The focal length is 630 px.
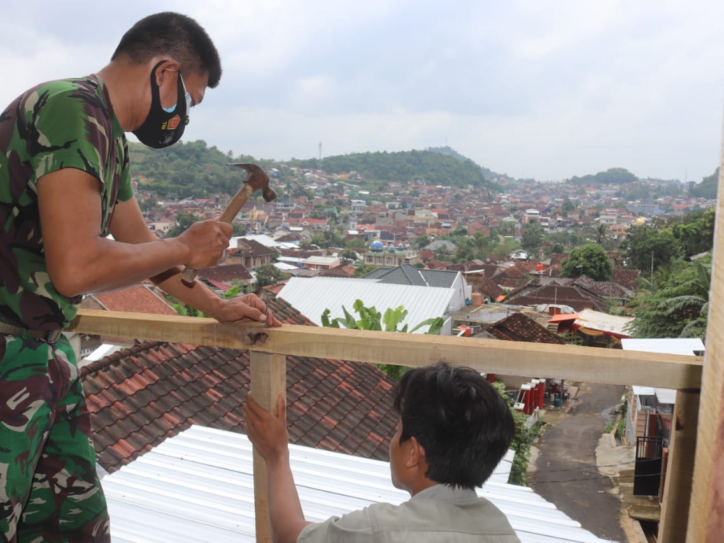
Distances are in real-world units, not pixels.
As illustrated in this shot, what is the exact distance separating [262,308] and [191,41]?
2.03 ft

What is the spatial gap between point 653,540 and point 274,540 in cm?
1191

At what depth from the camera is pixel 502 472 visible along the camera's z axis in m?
4.00

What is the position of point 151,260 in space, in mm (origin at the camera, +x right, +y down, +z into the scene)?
(-395, -22, 1182)

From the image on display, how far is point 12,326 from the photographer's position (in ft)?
3.92

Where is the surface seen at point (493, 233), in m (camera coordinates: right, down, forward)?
(15.66, -4.54, 75.35)

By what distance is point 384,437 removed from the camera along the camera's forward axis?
5379mm

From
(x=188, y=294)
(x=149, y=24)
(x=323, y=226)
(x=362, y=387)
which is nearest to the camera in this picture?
(x=149, y=24)

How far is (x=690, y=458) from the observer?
121 centimetres

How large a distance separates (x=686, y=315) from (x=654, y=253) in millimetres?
20581

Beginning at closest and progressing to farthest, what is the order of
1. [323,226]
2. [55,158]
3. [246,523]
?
[55,158] → [246,523] → [323,226]

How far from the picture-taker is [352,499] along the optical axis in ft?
7.02

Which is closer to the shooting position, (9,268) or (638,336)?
(9,268)

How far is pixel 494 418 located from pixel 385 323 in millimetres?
6407

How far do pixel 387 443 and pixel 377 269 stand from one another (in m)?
29.3

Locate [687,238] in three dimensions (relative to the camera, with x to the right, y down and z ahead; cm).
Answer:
(1750, -178, 3428)

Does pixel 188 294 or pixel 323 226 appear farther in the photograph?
pixel 323 226

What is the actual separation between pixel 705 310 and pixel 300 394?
12971 mm

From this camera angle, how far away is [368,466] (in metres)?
2.45

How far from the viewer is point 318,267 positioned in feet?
154

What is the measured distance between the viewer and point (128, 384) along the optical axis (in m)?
4.72

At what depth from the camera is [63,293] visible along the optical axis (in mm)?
1106

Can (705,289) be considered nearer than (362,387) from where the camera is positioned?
No
